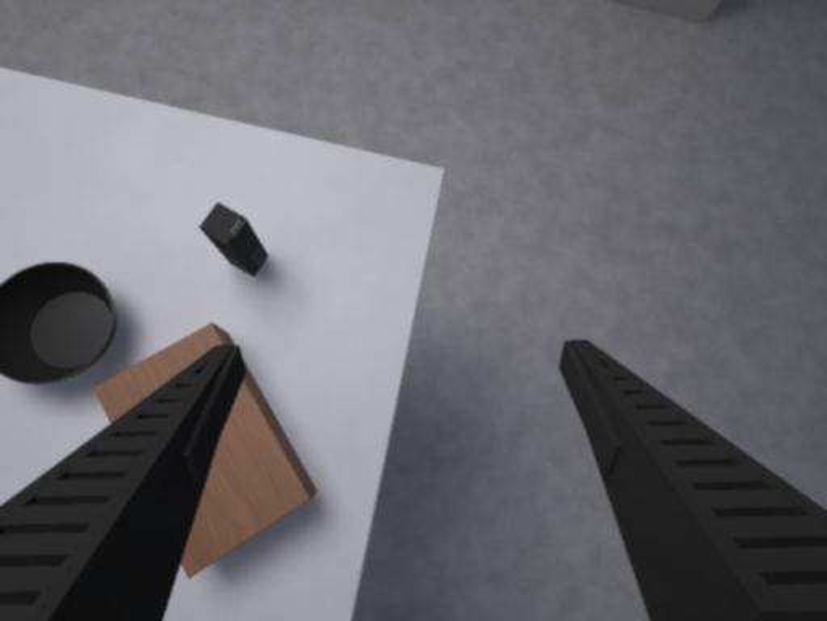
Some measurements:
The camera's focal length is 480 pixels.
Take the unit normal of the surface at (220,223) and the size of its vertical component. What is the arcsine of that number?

90°

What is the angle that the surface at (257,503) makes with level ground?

0°

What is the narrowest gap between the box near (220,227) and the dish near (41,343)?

106 mm

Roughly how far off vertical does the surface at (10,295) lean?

20°

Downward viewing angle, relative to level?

76°

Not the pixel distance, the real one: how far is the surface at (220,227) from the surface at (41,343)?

232 mm

